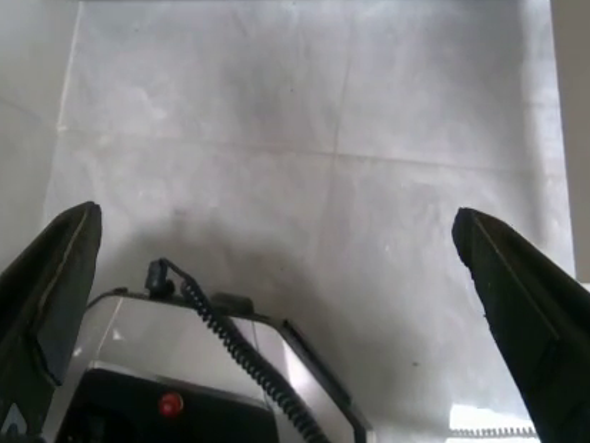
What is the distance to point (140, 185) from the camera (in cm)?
84.8

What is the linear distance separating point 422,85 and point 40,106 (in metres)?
0.681

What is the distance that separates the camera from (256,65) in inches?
32.33

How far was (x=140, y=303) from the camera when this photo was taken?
0.563 m

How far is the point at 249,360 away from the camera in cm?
52.7

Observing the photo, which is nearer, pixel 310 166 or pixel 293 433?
pixel 293 433

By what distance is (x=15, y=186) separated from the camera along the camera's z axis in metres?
0.810

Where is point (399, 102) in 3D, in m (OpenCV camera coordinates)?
(0.162, -0.189, 0.768)

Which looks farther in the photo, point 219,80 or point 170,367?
point 219,80

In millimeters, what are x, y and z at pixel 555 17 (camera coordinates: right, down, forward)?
(296, -234, 573)

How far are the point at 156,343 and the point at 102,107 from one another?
20.96 inches

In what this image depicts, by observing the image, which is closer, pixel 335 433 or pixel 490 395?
pixel 335 433

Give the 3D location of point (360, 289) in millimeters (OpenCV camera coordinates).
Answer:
(102, 109, 761)

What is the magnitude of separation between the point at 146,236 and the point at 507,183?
0.599 m

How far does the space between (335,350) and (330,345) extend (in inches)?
0.44

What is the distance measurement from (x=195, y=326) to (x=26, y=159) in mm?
534

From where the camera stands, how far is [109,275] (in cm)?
84.1

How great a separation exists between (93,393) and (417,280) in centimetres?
49.3

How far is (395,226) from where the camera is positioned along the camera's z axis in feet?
2.483

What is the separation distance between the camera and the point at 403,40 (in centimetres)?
77.5

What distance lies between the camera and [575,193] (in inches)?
21.27
